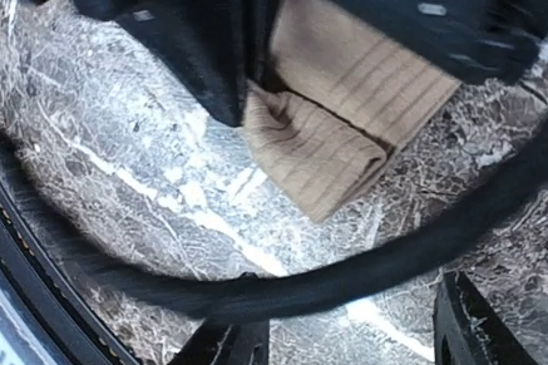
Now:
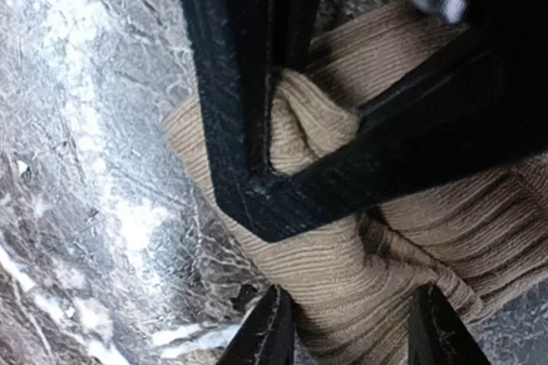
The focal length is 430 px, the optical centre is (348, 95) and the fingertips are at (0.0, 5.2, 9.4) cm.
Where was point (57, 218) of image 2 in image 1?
[158, 142]
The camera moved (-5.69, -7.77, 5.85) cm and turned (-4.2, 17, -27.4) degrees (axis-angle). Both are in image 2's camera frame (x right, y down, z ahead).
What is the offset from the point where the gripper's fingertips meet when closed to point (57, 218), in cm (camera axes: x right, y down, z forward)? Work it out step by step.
Match in image 1: (158, 142)
Lens distortion: too large to triangulate
Depth by eye ≈ 9.2 cm
Right of the camera ≈ -7.6 cm
Down from the camera ≈ 3.2 cm
Offset = (right, down, depth) - fingertips = (-7.6, 3.2, 9.2) - (0.0, 5.2, 9.4) = (-7.6, -2.0, -0.2) cm
Would the fingertips close on that exact spot? no
